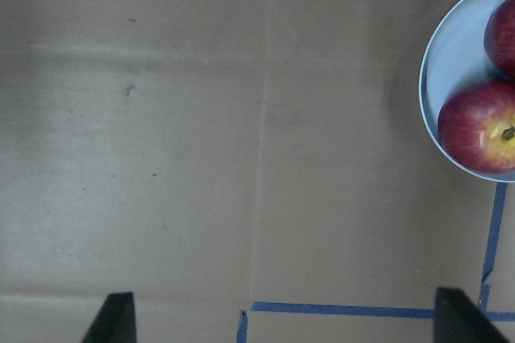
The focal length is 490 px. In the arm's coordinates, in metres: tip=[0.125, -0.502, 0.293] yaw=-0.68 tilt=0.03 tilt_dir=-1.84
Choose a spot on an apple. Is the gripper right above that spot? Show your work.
Apple: at (486, 124)
Where the gripper would land: (256, 149)
Offset right in the image ~ 0.181 m
Offset up in the image ~ 0.028 m
Image right, in the arm's axes = (cos(yaw), sin(yaw)) = (cos(-0.68), sin(-0.68)) = (0.778, -0.629)
Image up, in the arm's axes = (-sin(yaw), cos(yaw)) = (0.629, 0.778)
Move = offset right * image right + offset up * image up = 0.181 * (0.778, -0.629) + 0.028 * (0.629, 0.778) = (0.158, -0.092) m
Goal = tip + move = (0.125, -0.502) + (0.158, -0.092) = (0.283, -0.594) m
Length of the move = sqrt(0.158**2 + (-0.092)**2) = 0.183 m
Lined up (within 0.02 m)? 0.183 >= 0.02, so no
